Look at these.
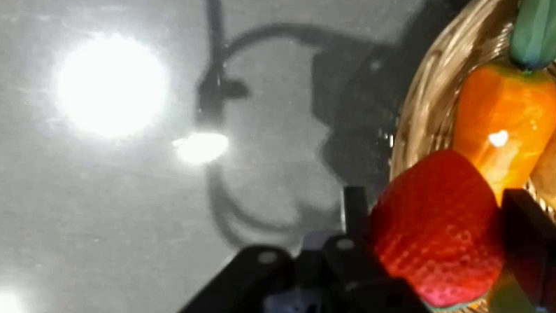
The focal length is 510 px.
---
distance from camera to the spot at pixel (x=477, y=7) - 18.2 cm
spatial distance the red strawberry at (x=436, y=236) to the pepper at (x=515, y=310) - 9.2 cm
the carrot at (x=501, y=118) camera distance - 19.3 cm
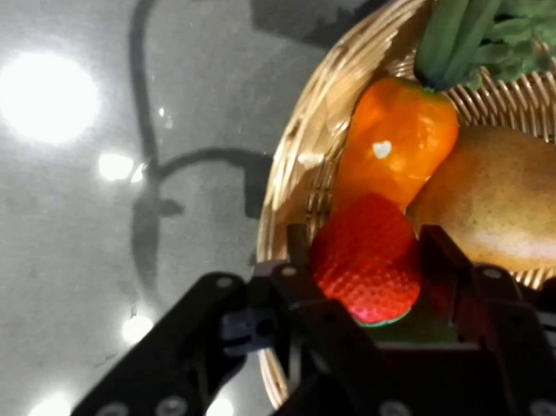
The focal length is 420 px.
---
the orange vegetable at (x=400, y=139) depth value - 16.2 cm
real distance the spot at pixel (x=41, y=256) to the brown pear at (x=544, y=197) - 21.7 cm
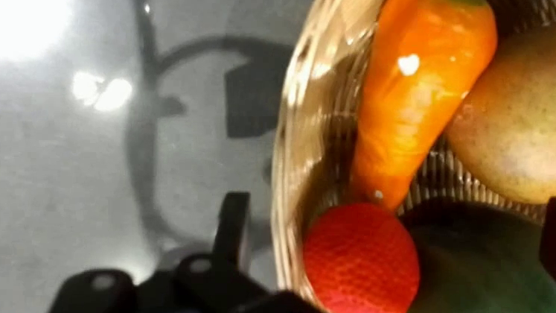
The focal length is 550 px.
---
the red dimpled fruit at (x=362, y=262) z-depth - 19.1 cm
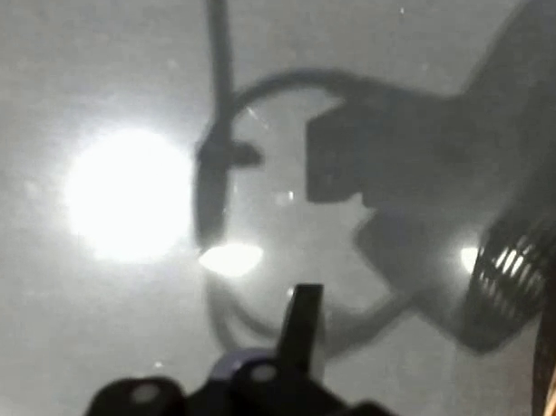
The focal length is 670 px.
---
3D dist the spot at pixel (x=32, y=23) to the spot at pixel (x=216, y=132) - 6.6 cm
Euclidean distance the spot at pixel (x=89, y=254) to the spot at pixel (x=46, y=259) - 1.5 cm
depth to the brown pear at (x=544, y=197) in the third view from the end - 15.2 cm
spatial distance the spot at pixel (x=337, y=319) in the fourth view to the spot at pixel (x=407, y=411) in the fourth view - 5.0 cm
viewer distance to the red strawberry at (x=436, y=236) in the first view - 14.2 cm
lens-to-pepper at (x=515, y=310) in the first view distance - 20.4 cm
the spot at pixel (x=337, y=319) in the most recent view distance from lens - 25.4 cm
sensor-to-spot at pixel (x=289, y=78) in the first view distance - 24.4 cm
